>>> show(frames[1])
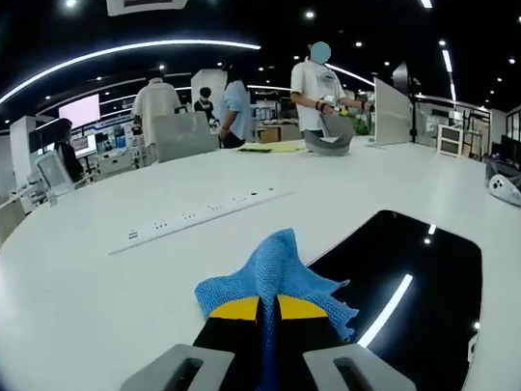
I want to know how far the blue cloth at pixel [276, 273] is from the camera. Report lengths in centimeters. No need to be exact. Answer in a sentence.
The range from the camera to the blue cloth at pixel [276, 273] is 13 cm.
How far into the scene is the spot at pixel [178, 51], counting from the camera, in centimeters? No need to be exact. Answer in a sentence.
From the viewpoint of this photo, the spot at pixel [178, 51] is 353 cm away.
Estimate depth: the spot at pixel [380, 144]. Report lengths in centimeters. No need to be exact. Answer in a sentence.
From the viewpoint of this photo, the spot at pixel [380, 144] is 92 cm away.
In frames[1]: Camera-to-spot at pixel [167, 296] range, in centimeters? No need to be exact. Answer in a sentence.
The camera sees the spot at pixel [167, 296] at a depth of 14 cm.
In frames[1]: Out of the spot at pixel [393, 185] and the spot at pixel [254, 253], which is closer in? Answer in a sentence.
For the spot at pixel [393, 185] versus the spot at pixel [254, 253], closer to the camera is the spot at pixel [254, 253].
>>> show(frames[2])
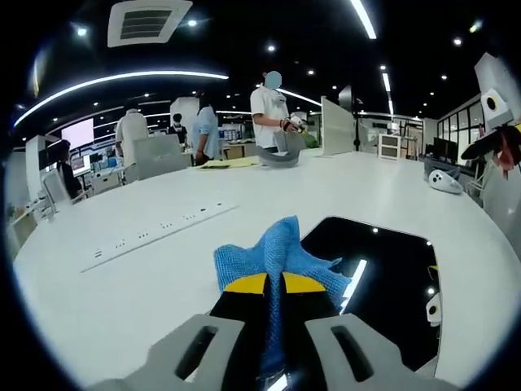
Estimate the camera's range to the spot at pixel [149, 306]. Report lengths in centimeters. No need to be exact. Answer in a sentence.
Measured from the camera, the spot at pixel [149, 306] is 9 cm away.
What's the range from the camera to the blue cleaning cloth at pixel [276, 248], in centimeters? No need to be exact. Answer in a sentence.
The blue cleaning cloth at pixel [276, 248] is at a depth of 13 cm.
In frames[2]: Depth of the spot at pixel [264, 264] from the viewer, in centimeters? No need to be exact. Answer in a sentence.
Along the camera's viewing axis, the spot at pixel [264, 264] is 12 cm out.
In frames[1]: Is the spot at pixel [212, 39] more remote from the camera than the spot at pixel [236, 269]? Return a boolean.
True
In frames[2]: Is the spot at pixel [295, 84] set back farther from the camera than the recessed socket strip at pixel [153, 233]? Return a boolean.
True
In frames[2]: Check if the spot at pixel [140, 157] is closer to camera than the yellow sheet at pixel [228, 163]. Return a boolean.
False
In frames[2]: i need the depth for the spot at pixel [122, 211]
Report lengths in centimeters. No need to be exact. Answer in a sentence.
The distance from the camera to the spot at pixel [122, 211] is 28 cm.
